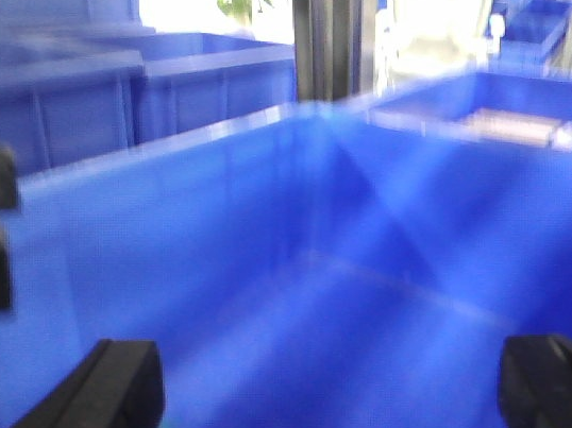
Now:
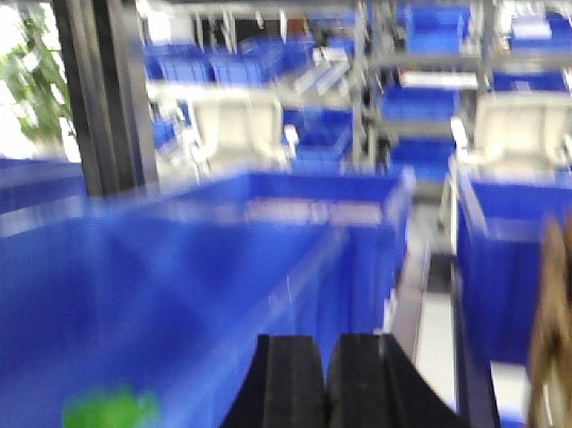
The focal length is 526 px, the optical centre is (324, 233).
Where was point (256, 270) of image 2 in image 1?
[523, 218]
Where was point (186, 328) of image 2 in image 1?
[410, 271]
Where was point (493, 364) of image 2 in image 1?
out of view
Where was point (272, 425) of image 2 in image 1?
on the gripper
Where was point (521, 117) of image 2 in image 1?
out of view
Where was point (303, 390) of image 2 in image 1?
on the gripper
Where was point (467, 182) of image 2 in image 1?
out of view
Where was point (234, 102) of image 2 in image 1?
out of view
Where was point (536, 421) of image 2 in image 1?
out of view
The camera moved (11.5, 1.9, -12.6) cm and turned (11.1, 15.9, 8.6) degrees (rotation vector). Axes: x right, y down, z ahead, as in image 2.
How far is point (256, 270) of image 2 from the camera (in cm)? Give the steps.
Match in image 1: (523, 218)
Lens distortion: small
Without the rotation = (523, 218) rotated by (-11.1, -15.9, -8.6) degrees = (373, 301)
Shift in x = 373 - 256 = 117 px
Pixels from centre = 373 - 324 = 49 px
Depth = (focal length * move right - pixels from centre * move ahead) / shift = (526 * 11.5 - 49 * (-12.6)) / 117 = (6049 - (-617.4)) / 117 = 6666.4 / 117 = 57.0 cm
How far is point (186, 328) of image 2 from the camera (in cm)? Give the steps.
Match in image 1: (410, 271)
Lens distortion: small
Without the rotation = (410, 271) rotated by (-11.1, -15.9, -8.6) degrees = (276, 373)
Shift in x = 276 - 186 = 90 px
Pixels from centre = 276 - 324 = -48 px
Depth = (focal length * move right - pixels from centre * move ahead) / shift = (526 * 11.5 - (-48) * (-12.6)) / 90 = (6049 - 604.8) / 90 = 5444.2 / 90 = 60.5 cm
